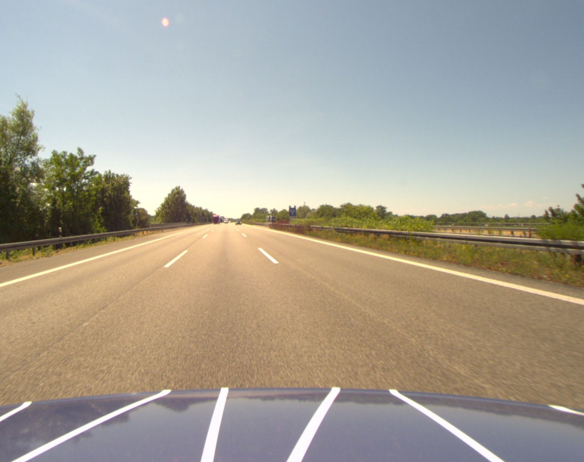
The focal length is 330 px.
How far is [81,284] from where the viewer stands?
26.5 ft

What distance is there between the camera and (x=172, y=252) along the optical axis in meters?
16.0

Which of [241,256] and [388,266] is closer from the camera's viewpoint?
[388,266]

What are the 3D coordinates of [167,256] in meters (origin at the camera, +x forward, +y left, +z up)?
(14.49, 5.89, -1.19)

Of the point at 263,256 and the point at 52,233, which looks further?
the point at 52,233

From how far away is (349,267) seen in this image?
429 inches

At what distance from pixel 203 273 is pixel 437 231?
10.9 meters

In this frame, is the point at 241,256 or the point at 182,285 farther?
the point at 241,256

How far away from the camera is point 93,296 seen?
22.3ft

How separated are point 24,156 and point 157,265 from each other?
21.0 m

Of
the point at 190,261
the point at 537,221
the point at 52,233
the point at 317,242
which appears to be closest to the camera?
the point at 190,261

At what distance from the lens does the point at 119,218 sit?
3542cm

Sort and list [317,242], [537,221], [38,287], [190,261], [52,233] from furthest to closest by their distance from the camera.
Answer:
[537,221], [52,233], [317,242], [190,261], [38,287]

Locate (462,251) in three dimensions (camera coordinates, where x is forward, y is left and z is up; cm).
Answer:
(1244, -544, -66)

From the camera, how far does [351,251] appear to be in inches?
617

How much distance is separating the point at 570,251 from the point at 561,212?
3437 centimetres

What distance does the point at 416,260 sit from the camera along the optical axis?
12.7 metres

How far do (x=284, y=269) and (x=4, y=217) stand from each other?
2029cm

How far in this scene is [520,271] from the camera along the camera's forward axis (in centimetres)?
913

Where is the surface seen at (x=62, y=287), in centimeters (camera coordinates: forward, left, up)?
(759, 600, -150)

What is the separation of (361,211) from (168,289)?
75377mm

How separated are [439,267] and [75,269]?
12.1 m

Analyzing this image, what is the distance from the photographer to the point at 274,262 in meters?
12.4
